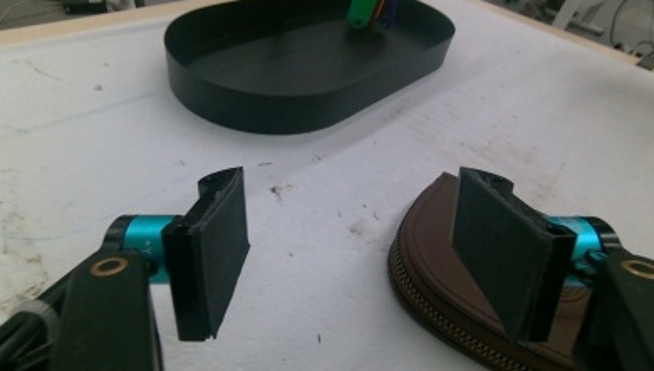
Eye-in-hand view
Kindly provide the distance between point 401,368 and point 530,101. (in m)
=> 0.29 meters
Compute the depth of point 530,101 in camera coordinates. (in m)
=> 0.34 meters
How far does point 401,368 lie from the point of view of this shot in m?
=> 0.15 meters
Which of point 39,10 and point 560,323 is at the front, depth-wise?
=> point 560,323
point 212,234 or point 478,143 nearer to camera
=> point 212,234
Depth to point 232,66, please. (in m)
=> 0.30 meters
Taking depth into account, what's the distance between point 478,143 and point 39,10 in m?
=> 2.13 meters
